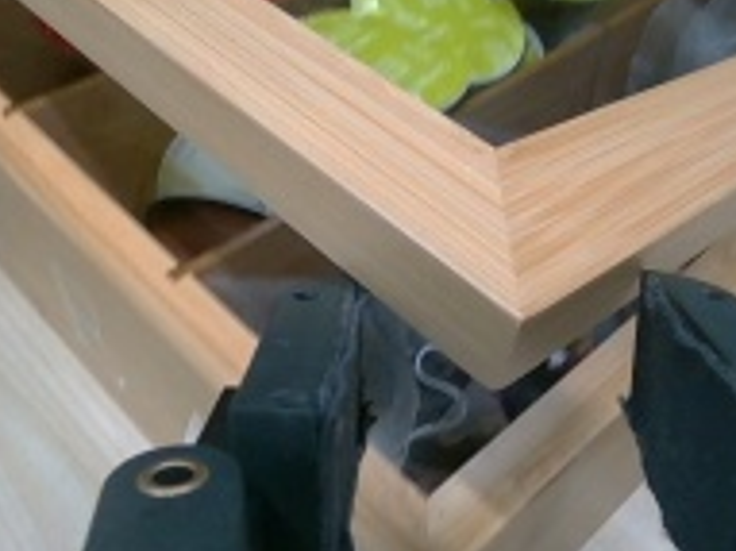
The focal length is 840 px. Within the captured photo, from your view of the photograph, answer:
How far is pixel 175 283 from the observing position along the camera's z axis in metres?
0.166

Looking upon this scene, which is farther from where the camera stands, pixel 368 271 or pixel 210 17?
pixel 210 17

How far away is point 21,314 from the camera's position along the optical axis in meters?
0.258

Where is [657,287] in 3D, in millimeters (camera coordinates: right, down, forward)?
(34, 1, 95)

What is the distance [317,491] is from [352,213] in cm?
4.0

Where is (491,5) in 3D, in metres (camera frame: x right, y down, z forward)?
(0.037, -0.081, 0.251)

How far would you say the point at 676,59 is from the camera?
0.220 m

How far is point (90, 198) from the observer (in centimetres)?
18.2

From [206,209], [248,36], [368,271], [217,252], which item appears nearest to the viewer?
[368,271]

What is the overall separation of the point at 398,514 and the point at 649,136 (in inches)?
2.91

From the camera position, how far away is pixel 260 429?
7.1 cm

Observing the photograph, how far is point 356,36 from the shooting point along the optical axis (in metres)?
0.214

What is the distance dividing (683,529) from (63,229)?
0.140 metres

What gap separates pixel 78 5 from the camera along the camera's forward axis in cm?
14.6

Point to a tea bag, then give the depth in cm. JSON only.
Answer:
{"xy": [429, 398], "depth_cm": 18.1}

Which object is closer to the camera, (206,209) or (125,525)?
(125,525)

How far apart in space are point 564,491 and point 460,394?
37 mm

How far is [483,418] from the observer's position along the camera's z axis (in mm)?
180
